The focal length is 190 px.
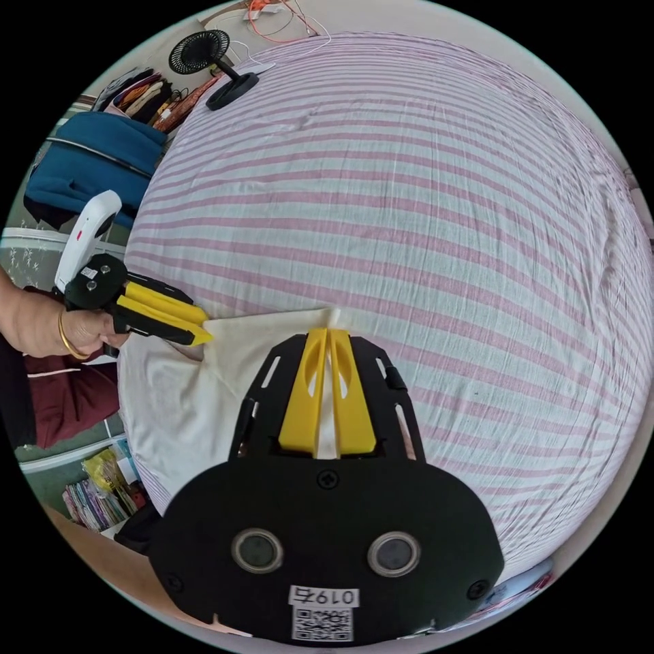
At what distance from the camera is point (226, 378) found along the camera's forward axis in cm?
23.2

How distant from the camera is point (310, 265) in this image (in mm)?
191

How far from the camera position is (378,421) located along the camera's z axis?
2.58 inches

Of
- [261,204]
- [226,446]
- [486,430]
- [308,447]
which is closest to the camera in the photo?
[308,447]

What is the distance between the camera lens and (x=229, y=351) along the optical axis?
0.23 m

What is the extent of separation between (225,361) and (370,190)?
27.1 centimetres

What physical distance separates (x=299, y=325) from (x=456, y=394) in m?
0.18

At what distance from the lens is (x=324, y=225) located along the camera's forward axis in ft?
0.60

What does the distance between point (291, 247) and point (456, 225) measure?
0.576ft

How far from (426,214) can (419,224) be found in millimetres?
15

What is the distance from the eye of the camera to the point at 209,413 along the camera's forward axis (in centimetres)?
23.4

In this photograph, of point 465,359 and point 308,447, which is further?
point 465,359

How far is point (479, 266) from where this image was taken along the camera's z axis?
0.14 m

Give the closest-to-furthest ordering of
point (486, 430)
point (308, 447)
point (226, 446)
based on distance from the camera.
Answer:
point (308, 447) < point (486, 430) < point (226, 446)

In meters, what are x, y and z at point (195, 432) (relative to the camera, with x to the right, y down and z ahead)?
(-0.228, 0.174, 0.250)

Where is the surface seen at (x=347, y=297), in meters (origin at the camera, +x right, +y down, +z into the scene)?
(0.018, -0.033, 0.184)

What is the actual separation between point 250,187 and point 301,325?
8.20 inches

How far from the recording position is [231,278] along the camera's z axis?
0.22m

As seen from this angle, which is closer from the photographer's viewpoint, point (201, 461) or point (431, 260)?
point (431, 260)

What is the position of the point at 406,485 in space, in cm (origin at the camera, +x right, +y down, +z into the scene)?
(2.2, 4.4, 4.1)

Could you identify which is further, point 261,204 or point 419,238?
point 261,204

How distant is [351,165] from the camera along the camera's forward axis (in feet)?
0.56

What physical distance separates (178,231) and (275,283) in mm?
252
